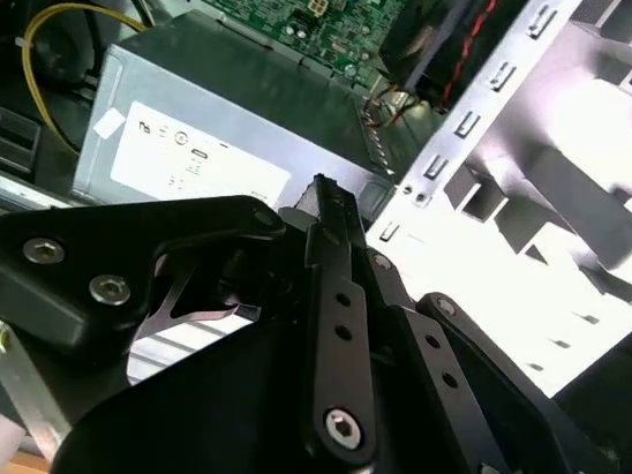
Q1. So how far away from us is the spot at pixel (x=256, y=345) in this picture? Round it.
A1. It's roughly 0.08 m from the lens.

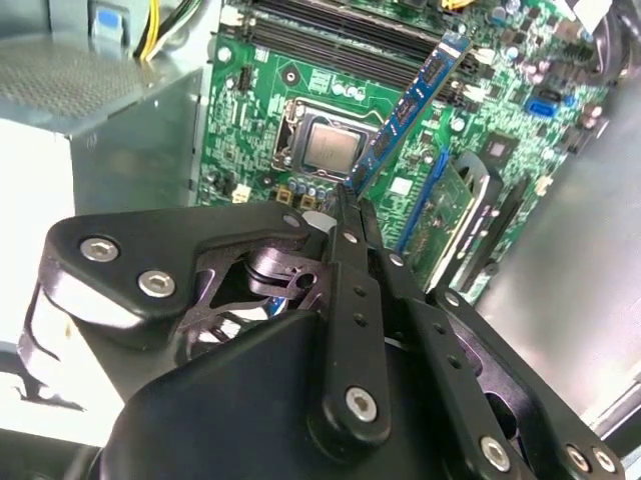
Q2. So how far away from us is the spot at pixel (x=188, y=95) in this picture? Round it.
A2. It's roughly 0.25 m from the lens.

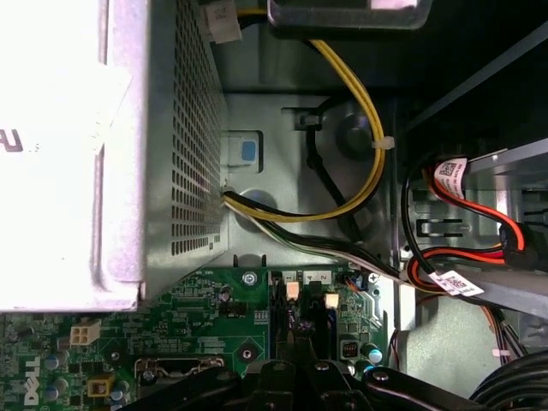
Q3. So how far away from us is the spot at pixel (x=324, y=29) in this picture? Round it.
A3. It's roughly 0.06 m from the lens.

